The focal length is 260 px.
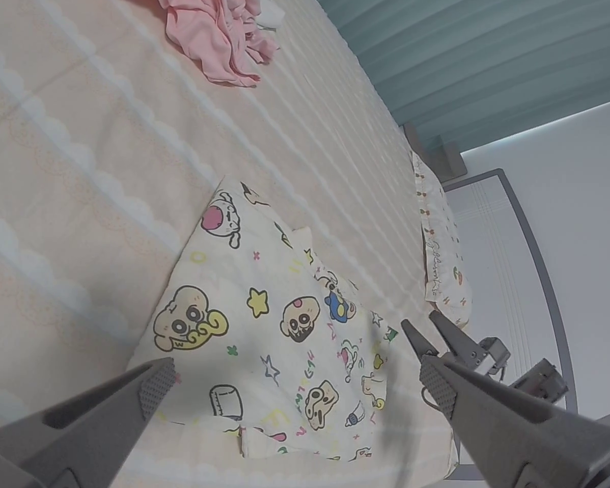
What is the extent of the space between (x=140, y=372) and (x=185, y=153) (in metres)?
0.20

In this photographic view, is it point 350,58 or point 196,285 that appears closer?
point 196,285

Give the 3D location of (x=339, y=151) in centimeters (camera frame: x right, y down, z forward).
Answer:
(7.1, -18.5, 50.8)

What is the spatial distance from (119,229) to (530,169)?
1.79m

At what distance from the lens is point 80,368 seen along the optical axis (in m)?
0.12

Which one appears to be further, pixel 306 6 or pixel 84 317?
pixel 306 6

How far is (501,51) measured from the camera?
102.9 centimetres

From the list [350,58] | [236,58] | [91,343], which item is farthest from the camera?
[350,58]

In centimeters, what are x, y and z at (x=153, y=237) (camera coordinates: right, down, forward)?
(-11.4, -0.4, 18.1)

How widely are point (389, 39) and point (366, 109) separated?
2.434 feet

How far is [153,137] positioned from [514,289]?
129.6 centimetres

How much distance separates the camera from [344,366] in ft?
0.91

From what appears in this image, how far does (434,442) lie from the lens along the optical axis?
599 millimetres

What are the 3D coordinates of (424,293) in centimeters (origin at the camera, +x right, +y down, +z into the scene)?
(36.2, 15.2, 75.9)

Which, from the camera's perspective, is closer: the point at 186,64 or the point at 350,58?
the point at 186,64

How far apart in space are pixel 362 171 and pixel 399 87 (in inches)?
45.51

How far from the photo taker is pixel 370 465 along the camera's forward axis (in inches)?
13.03

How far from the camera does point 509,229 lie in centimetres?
109.8

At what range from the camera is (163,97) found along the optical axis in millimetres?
210

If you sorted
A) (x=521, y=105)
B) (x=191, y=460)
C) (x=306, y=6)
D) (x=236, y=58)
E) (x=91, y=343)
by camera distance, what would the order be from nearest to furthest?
(x=91, y=343), (x=191, y=460), (x=236, y=58), (x=306, y=6), (x=521, y=105)

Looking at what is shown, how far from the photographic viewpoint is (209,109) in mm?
255

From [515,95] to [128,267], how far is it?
1.97 metres

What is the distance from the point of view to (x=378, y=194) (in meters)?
0.64
